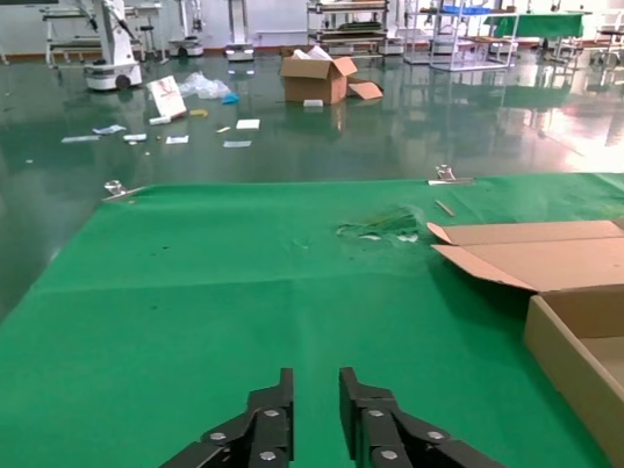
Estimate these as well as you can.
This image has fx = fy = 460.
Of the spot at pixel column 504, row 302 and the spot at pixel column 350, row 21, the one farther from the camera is the spot at pixel column 350, row 21.
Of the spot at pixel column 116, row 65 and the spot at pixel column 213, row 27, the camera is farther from the spot at pixel column 213, row 27.
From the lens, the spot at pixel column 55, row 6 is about 16 ft away.
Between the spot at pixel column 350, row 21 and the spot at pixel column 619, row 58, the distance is 10 ft.
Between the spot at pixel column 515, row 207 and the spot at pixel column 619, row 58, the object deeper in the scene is the spot at pixel column 619, row 58.
